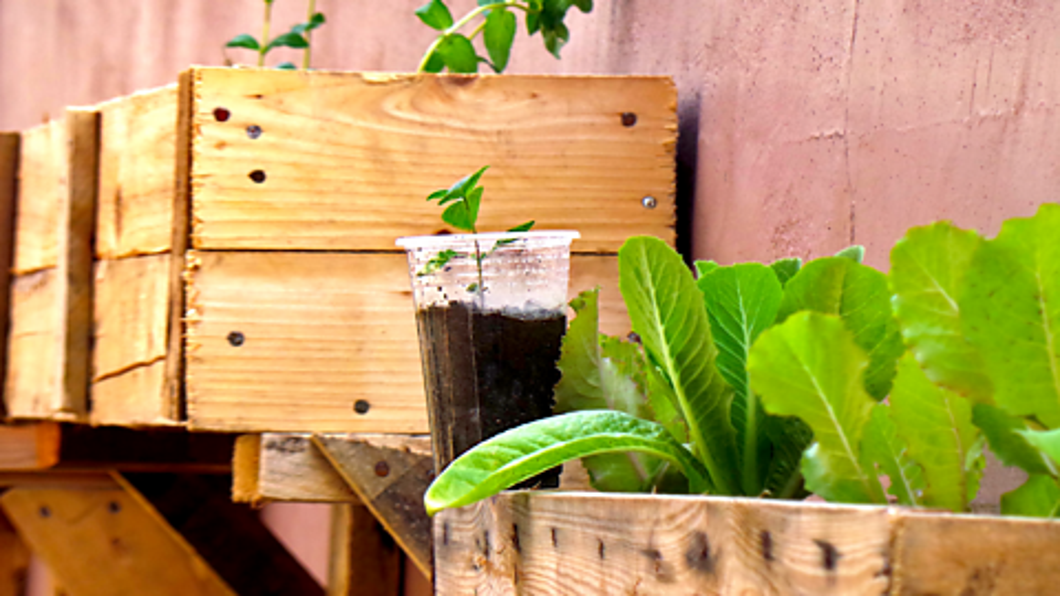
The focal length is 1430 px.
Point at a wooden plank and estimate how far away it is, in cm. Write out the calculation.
Location: (427, 149)
Endpoints: (193, 157), (670, 153)
Size in the image = √((670 − 193)² + (157 − 153)²) = 477 px
True size ≈ 31.1 cm
Distance from the camera = focal length × true size ÷ size in the image = 1430 × 31.1 ÷ 477 = 93.2 cm
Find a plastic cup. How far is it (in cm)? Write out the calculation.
Location: (489, 332)
Endpoints: (478, 442), (497, 235)
Size in the image = √((497 − 478)² + (442 − 235)²) = 208 px
True size ≈ 9.4 cm
Distance from the camera = focal length × true size ÷ size in the image = 1430 × 9.4 ÷ 208 = 64.6 cm
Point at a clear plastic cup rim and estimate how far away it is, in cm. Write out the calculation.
Location: (482, 237)
Endpoints: (396, 241), (579, 235)
Size in the image = √((579 − 396)² + (241 − 235)²) = 183 px
True size ≈ 8.2 cm
Distance from the camera = focal length × true size ÷ size in the image = 1430 × 8.2 ÷ 183 = 64.1 cm
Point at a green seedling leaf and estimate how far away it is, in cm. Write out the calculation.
Location: (555, 451)
Endpoints: (431, 484), (670, 435)
Size in the image = √((670 − 431)² + (484 − 435)²) = 244 px
True size ≈ 9.0 cm
Distance from the camera = focal length × true size ÷ size in the image = 1430 × 9.0 ÷ 244 = 52.7 cm
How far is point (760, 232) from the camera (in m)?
0.835
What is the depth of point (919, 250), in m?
0.454
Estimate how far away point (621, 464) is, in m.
0.591
